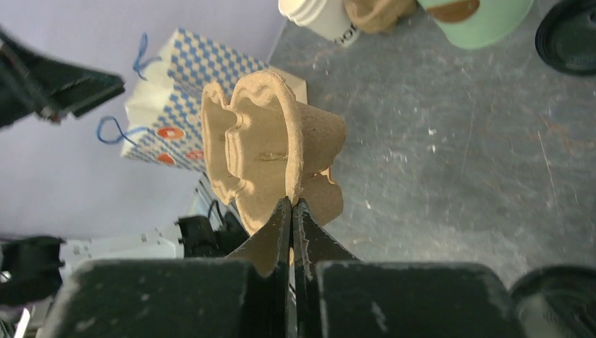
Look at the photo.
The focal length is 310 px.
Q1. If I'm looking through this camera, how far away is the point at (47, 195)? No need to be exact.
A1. It's about 73 cm away.

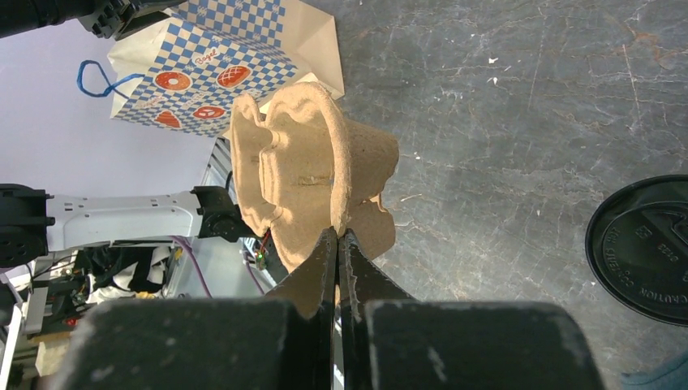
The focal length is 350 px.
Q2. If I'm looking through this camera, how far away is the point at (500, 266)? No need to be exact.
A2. It's about 38 cm away.

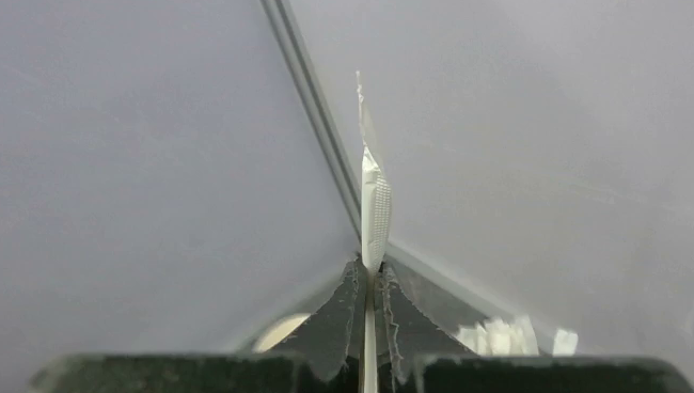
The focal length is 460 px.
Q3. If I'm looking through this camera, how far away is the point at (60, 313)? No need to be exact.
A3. It's about 67 cm away.

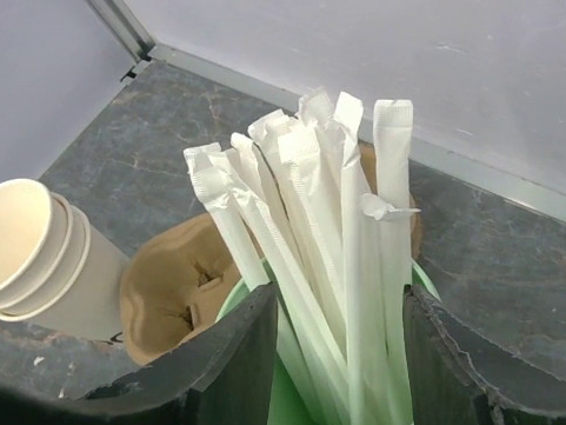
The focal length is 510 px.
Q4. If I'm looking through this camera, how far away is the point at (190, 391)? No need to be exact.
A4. It's about 7 cm away.

